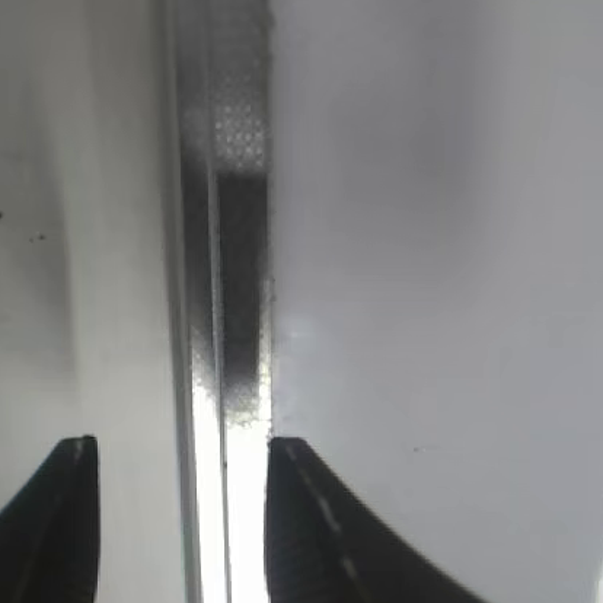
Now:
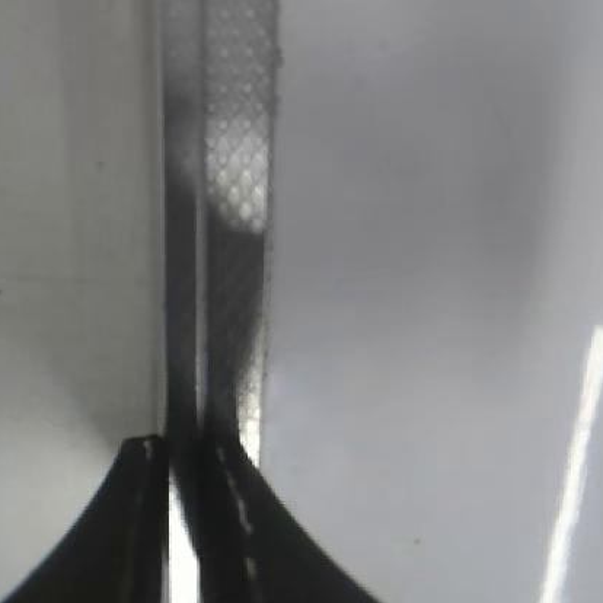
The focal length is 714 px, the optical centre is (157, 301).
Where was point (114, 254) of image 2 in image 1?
[139, 203]
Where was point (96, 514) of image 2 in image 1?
on the gripper
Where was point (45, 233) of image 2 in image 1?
[81, 186]
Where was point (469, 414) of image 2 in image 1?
[456, 340]
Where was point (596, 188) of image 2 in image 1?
[558, 133]
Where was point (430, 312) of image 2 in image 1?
[416, 248]
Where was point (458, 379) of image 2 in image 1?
[443, 308]
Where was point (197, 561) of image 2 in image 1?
[218, 475]
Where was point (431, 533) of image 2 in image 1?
[427, 451]
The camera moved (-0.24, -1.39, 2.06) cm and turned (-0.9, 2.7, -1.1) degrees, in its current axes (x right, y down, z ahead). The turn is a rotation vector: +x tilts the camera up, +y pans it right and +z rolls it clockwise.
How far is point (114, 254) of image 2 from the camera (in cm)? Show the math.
Match in image 1: (139, 203)
Lens distortion: small
Without the rotation = (139, 203) rotated by (0.9, -2.7, 1.1) degrees = (107, 191)
Parallax in y = 191 - 254 = -63 px
Pixels from centre = 191 - 301 = -110 px
Depth = (focal length · move down - pixels from centre · move ahead) / parallax = (714 · (-1.39) - (-110) · 2.06) / (-63) = (-992.46 - (-226.6)) / (-63) = -765.86 / (-63) = 12.2 cm
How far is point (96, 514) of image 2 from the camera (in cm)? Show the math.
Match in image 1: it moves with the camera, so can't triangulate
Depth ≈ 9.2 cm
